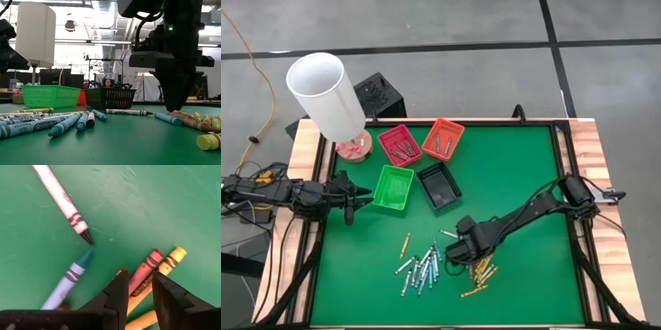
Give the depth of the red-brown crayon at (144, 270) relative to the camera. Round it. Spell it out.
twelve centimetres

